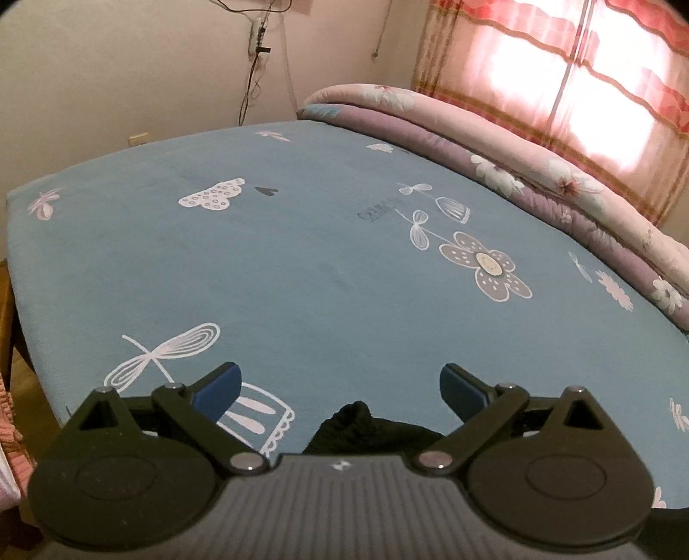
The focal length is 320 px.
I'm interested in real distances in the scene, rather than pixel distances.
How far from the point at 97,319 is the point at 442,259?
17.91 inches

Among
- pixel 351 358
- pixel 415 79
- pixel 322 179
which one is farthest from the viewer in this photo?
pixel 415 79

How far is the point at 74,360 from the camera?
0.672 ft

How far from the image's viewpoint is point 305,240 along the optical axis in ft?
1.37

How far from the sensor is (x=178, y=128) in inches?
42.55

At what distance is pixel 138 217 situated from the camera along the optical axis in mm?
373

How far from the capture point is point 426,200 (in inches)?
24.86

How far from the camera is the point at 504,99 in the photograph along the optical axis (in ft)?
5.75

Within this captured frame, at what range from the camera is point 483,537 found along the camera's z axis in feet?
0.12

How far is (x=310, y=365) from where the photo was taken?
0.28m

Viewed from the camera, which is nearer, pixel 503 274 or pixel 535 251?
pixel 503 274

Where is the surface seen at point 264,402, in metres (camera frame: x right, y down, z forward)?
(-0.061, 0.088, 0.239)

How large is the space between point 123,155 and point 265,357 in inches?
22.39

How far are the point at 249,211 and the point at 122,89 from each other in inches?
37.33

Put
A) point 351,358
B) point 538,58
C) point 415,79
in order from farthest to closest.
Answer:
point 415,79, point 538,58, point 351,358

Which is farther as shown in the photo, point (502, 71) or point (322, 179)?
point (502, 71)

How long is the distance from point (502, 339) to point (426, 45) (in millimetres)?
2446

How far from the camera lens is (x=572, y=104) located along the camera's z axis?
1.47m

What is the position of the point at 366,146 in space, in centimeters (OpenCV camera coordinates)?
(7.2, -41.5, 85.0)

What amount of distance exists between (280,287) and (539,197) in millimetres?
852

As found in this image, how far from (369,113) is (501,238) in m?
0.66

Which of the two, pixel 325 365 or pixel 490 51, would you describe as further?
pixel 490 51

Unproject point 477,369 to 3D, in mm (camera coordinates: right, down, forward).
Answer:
(146, 84, 315)
